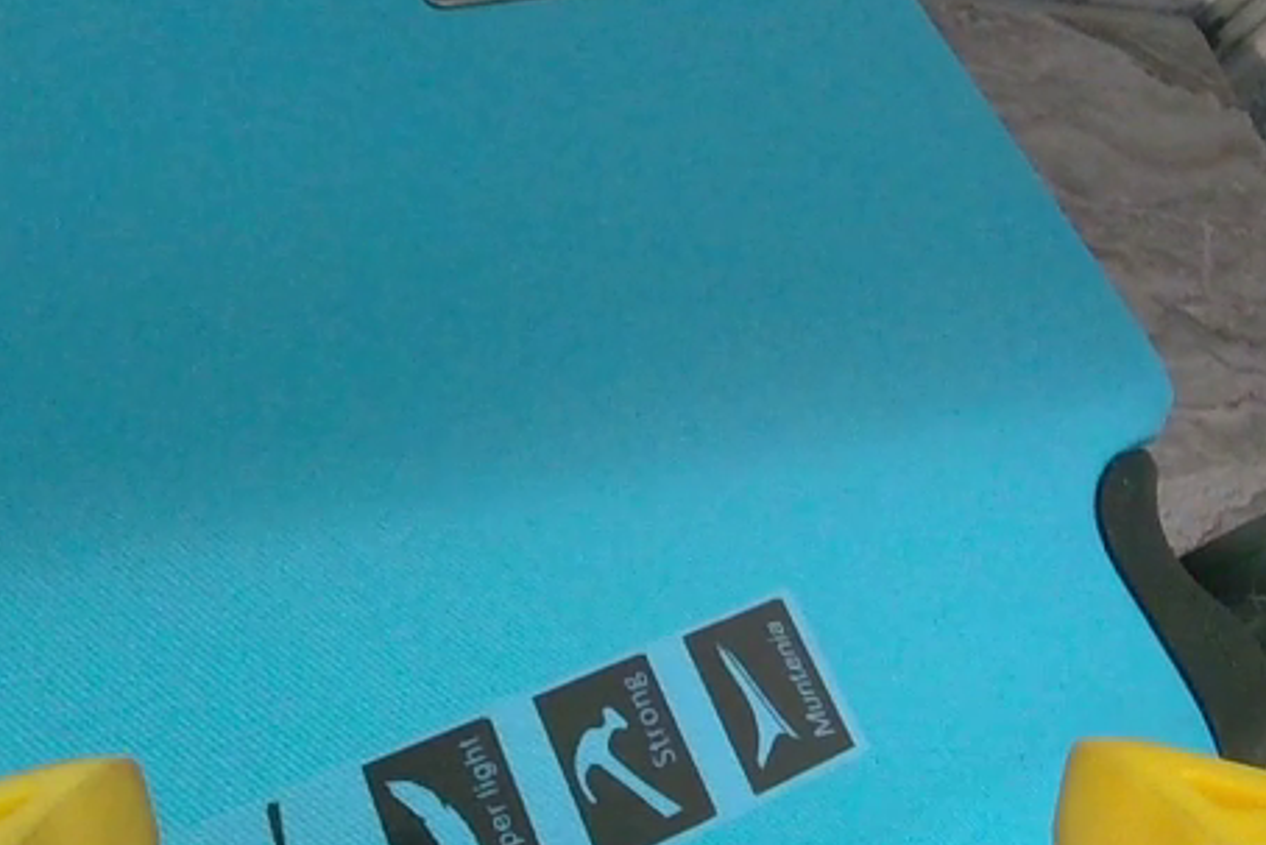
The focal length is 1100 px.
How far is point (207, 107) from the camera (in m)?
0.201
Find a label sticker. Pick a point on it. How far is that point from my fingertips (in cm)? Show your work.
Where the fingertips would meet: pixel (597, 809), depth ~ 9.3 cm
Label sticker: pixel (628, 765), depth ~ 16.8 cm
Ahead = object depth - fingertip depth = 16.8 - 9.3 = 7.5 cm
Right of the fingertips ~ 0.6 cm
Down from the fingertips ~ 2.2 cm
Distance = sqrt(ahead**2 + right**2 + down**2) = sqrt(7.5**2 + 0.6**2 + 2.2**2) = 7.8 cm
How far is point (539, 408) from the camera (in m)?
0.190
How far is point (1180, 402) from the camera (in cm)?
57.5
